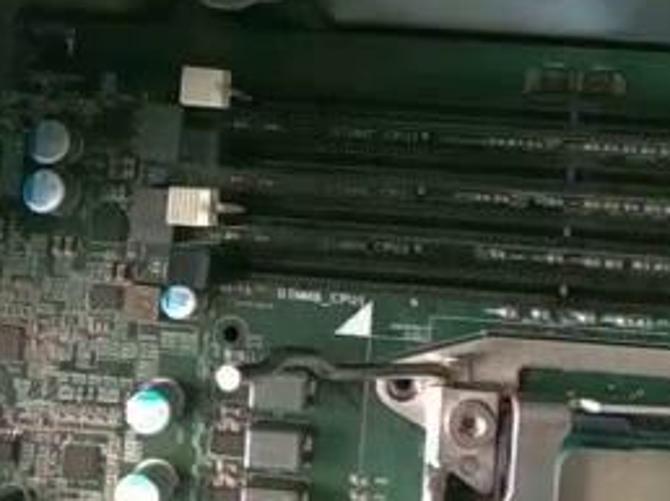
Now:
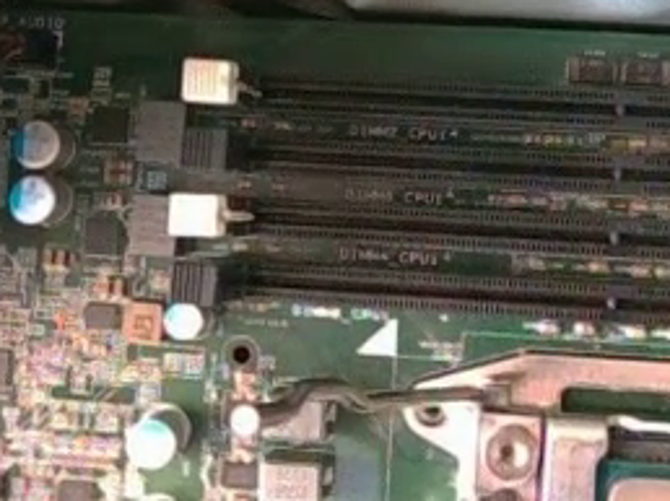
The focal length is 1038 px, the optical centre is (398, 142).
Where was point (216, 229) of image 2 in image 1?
[209, 220]
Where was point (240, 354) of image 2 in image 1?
[230, 333]
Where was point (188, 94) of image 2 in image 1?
[185, 98]
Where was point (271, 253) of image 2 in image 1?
[260, 242]
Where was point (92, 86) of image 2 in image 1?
[99, 89]
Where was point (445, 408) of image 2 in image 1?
[413, 383]
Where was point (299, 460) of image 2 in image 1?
[282, 430]
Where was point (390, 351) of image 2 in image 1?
[365, 332]
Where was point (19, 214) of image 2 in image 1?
[32, 204]
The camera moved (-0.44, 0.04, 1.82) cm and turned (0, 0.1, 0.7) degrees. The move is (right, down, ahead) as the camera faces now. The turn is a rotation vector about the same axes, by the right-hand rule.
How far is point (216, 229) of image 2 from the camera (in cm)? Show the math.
Match in image 1: (209, 220)
Lens distortion: small
Without the rotation = (209, 220) rotated by (0, -0.1, -0.7) degrees = (208, 222)
Parallax in x = 208 - 216 = -8 px, too small to triangulate
Estimated depth ~ 15.3 cm
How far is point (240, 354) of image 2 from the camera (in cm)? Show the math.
Match in image 1: (230, 333)
Lens distortion: small
Without the rotation = (230, 333) rotated by (0, -0.1, -0.7) degrees = (230, 335)
Parallax in y = 335 - 354 = -19 px
Pixels from centre = 335 - 142 = 193 px
Depth = (focal length * move down - pixels from centre * move ahead) / parallax = (1038 * 0.04 - 193 * 1.82) / (-19) = (41.52 - 351.26) / (-19) = -309.74 / (-19) = 16.3 cm
